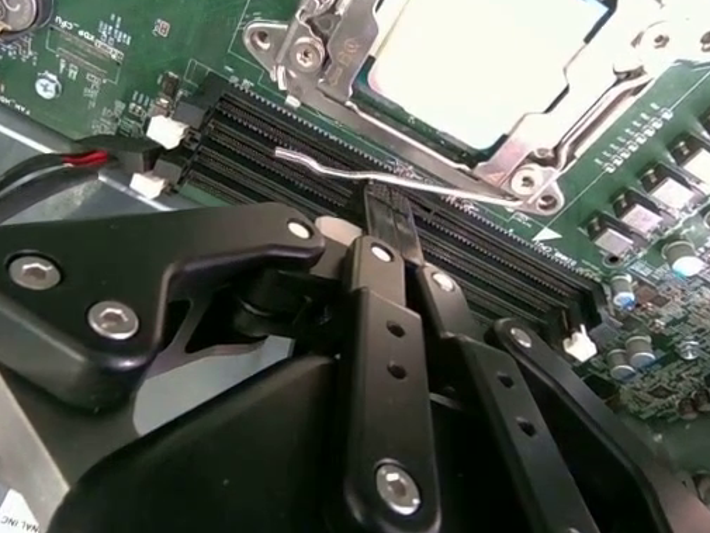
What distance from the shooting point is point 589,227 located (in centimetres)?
17.0

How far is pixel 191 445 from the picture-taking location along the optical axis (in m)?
0.065

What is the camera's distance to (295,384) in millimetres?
82

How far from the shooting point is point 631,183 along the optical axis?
15.9 centimetres

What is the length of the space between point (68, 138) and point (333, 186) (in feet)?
0.289

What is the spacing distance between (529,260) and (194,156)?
10.9cm

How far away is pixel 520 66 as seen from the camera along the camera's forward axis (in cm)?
13.3

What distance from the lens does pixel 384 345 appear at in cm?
8.9

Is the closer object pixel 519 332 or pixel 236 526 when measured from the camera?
pixel 236 526

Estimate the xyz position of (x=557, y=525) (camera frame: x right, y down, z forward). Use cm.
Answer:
(2.5, 3.2, 7.0)

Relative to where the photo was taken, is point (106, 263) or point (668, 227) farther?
point (668, 227)

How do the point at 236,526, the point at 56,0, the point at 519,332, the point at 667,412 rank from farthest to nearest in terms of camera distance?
1. the point at 667,412
2. the point at 56,0
3. the point at 519,332
4. the point at 236,526

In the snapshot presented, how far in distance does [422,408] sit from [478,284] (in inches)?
4.60

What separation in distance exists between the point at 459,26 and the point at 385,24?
1.7 centimetres

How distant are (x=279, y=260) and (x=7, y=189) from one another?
0.072m

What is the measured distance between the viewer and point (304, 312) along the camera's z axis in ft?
0.368

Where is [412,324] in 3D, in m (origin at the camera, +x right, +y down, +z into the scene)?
(0.010, 0.010, 0.099)

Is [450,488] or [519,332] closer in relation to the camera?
[450,488]

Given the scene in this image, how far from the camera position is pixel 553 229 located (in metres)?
0.173

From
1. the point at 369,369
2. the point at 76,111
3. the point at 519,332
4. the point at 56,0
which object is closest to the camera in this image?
the point at 369,369

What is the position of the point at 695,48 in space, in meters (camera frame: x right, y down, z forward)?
(0.080, -0.051, 0.132)

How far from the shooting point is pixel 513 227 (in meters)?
0.175

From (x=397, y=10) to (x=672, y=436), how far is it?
20.0 centimetres
